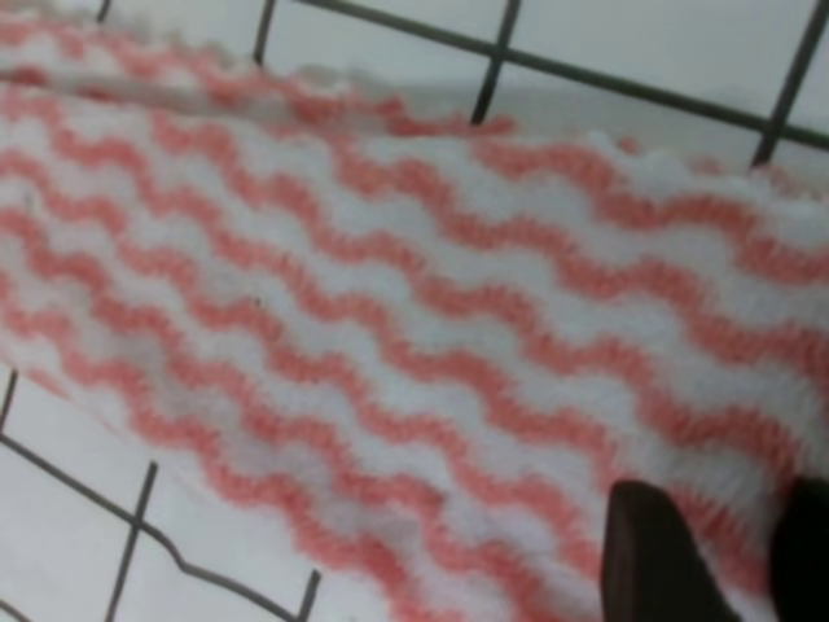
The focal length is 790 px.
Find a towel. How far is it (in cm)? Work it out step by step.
Pixel: (412, 331)
Edges: (344, 573), (441, 118)
Size in pixels = sqrt((441 - 344)^2 + (573 - 118)^2) = 465 px
Physical size ≈ 8.6 cm
Depth = focal length * physical size / size in pixels = 790 * 8.6 / 465 = 14.6 cm
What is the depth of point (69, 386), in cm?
17.2
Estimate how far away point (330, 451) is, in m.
0.150
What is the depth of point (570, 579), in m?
0.132
